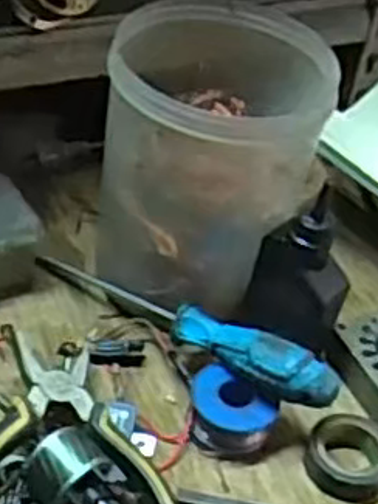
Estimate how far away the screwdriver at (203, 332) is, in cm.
62.5
